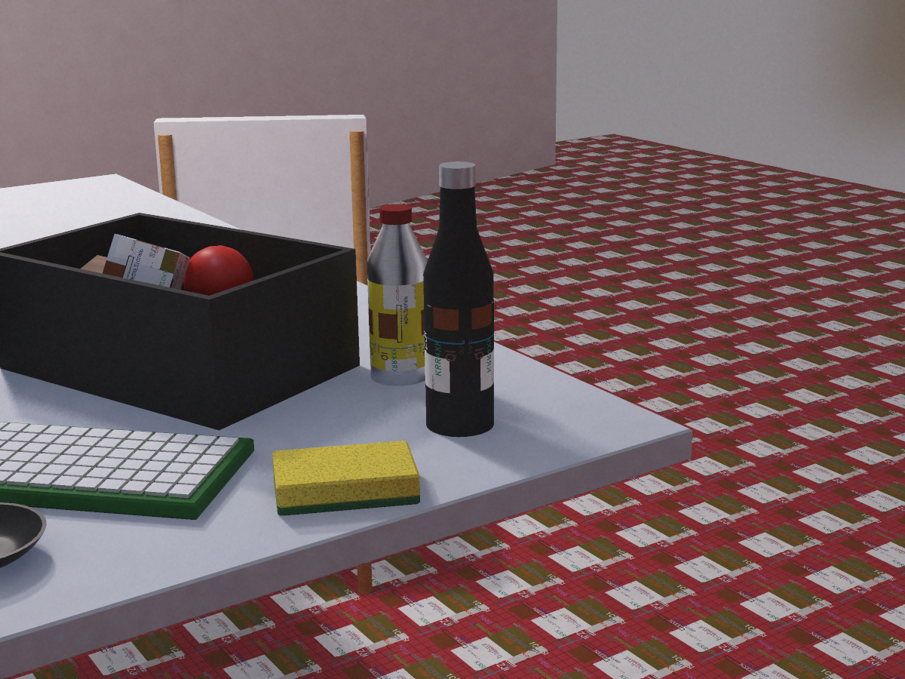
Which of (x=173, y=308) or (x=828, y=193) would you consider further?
(x=828, y=193)

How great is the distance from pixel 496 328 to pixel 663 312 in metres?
0.555

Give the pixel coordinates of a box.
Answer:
(145,262)

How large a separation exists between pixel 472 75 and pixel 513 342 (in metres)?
2.367

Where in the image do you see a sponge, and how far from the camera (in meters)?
[345,477], 0.992 meters

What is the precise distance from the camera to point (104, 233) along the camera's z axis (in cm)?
138.1

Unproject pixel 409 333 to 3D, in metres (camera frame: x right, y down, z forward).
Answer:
(-0.041, -0.005, 1.234)

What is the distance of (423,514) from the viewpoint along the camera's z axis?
3.260 ft

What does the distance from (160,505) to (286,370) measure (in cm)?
25.8

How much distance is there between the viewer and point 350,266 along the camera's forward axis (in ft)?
4.149

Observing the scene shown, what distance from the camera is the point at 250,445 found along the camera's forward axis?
1.091m

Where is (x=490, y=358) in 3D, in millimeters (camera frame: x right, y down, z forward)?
(33, 17, 1122)

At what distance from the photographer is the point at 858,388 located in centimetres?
351.0

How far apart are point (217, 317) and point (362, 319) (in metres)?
0.342

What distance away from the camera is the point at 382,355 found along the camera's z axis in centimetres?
124.3

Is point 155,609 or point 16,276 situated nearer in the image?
point 155,609

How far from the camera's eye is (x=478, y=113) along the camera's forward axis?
602.8 centimetres

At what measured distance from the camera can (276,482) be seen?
0.989 m
